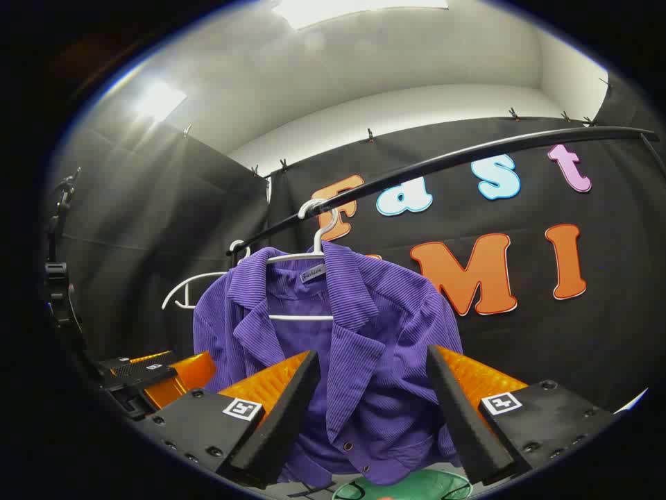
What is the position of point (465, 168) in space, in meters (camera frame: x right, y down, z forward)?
(0.559, -0.414, 0.782)

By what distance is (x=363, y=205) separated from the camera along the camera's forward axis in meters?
0.998

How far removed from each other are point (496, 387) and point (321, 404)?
1.071 ft

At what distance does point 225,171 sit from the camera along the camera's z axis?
107.5cm

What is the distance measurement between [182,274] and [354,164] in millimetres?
1027

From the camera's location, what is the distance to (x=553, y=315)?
1.547ft

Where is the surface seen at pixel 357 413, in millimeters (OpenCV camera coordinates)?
(24, 281, 250)

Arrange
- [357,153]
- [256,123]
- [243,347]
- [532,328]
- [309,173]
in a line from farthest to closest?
[256,123] > [309,173] > [357,153] > [532,328] > [243,347]

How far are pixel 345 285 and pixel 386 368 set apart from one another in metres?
0.153

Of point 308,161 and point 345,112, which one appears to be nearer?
point 308,161

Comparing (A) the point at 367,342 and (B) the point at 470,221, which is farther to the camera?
(B) the point at 470,221

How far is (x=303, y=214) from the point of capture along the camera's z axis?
364 millimetres

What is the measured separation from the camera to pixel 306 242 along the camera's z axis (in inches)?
44.34

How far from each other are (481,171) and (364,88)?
183.2 centimetres

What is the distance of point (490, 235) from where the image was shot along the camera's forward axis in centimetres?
68.1

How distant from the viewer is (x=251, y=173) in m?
1.265

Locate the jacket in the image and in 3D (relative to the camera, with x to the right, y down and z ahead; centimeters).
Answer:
(352, 333), at (2.3, 12.4, 27.2)

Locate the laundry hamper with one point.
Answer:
[407,484]

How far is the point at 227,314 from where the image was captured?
301 mm
